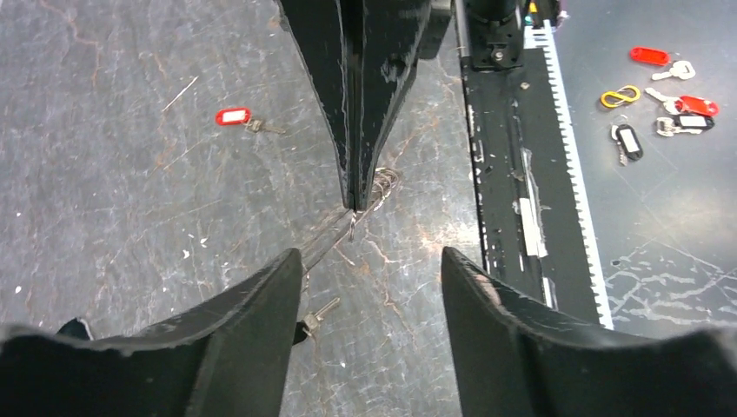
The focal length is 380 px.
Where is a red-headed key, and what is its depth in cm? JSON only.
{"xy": [234, 115], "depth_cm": 50.0}
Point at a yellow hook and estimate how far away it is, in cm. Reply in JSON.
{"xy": [619, 96], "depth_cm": 47.9}
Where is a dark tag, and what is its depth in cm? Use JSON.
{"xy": [628, 142], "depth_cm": 45.8}
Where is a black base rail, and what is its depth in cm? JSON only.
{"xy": [503, 174], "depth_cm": 46.0}
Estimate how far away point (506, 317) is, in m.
0.081
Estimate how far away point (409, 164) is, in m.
0.470
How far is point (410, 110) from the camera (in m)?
0.494
